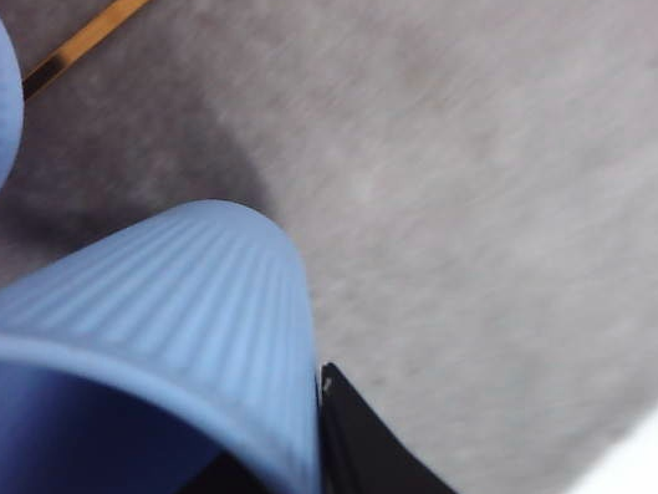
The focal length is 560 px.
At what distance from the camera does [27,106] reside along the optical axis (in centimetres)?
18.0

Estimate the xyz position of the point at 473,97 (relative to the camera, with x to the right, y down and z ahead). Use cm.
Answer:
(5.4, -5.6, 21.2)

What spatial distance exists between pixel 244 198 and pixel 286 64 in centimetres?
4.9

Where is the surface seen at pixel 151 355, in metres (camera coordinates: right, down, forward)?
(-0.022, 0.013, 0.068)

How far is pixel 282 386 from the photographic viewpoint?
0.083 metres

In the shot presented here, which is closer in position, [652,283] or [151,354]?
[151,354]

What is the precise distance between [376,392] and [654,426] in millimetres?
132

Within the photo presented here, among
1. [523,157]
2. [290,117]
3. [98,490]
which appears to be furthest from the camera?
[523,157]

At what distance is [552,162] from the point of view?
22.4 centimetres

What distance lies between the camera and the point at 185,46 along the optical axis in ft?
0.614

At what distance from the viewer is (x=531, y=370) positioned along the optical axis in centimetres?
23.9

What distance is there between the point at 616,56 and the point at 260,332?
199mm

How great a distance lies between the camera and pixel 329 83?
0.200 m

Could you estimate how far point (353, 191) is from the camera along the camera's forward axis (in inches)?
8.21

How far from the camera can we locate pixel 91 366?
65 mm

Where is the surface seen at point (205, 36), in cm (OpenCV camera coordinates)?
(-4.1, -7.0, 18.8)

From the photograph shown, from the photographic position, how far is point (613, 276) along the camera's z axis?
0.239 metres

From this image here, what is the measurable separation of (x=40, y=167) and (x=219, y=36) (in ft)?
0.240

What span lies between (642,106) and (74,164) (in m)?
0.214

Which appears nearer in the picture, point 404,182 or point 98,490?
point 98,490

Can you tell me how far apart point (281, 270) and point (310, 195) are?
2.70 inches

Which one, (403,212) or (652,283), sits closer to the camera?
(403,212)

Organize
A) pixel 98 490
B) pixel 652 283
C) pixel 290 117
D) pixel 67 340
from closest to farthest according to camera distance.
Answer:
pixel 67 340
pixel 98 490
pixel 290 117
pixel 652 283
